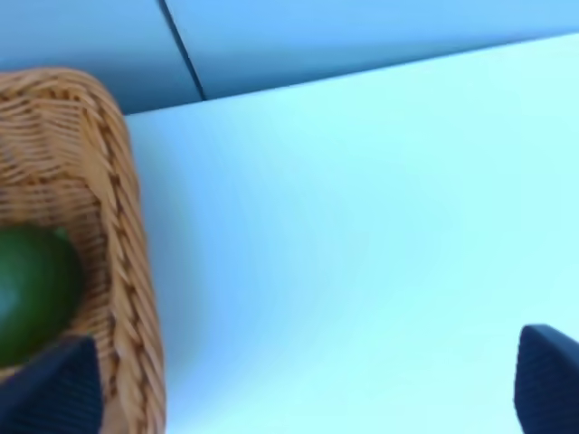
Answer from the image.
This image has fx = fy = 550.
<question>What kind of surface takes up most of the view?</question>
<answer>A smooth, plain white surface</answer>
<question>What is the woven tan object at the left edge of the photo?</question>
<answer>A wicker basket</answer>
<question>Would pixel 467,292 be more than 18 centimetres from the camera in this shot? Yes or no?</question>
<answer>Yes.</answer>
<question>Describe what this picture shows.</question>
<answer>A woven basket holding a dark green, rounded item sits at the left of a mostly empty pale surface, with dark gripper tips showing in the lower corners.</answer>
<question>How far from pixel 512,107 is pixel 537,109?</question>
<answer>1.6 centimetres</answer>
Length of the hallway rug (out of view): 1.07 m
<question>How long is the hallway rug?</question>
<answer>The hallway rug is 1.07 m long.</answer>
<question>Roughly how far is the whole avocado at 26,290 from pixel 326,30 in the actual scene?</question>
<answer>About 21.8 centimetres.</answer>
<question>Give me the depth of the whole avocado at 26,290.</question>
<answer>It's roughly 26.5 centimetres from the lens.</answer>
